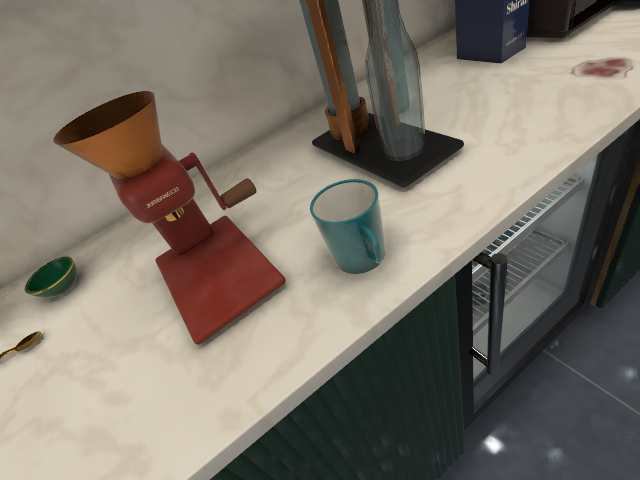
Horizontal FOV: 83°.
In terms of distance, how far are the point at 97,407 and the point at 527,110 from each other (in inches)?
31.08

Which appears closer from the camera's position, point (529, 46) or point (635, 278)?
point (529, 46)

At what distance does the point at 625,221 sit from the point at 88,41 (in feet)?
4.14

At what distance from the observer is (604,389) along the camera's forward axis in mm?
1085

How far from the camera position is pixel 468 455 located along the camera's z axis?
3.486 feet

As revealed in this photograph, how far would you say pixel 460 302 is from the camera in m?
0.63

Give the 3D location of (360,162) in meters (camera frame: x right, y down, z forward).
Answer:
(0.070, -0.135, 0.634)

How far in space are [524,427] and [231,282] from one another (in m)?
1.04

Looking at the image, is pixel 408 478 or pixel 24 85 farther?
pixel 408 478

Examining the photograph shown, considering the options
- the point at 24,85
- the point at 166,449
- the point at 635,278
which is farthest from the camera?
the point at 635,278

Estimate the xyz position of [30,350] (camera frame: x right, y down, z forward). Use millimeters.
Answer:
(-438, 167, 551)

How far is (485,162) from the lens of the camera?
1.863ft

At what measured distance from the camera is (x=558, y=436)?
1.03 meters

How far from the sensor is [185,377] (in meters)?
0.44

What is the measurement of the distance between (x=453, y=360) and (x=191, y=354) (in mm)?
452

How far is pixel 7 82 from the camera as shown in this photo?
586 millimetres

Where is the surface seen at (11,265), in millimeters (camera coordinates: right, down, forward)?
(-593, 49, 701)

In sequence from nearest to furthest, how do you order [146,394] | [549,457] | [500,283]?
[146,394]
[500,283]
[549,457]

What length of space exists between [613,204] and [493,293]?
1.826 ft

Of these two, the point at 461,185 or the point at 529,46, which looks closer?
the point at 461,185

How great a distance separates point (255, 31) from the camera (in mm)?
758

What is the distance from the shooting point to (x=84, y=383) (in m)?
0.47

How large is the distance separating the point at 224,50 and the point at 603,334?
1398 mm
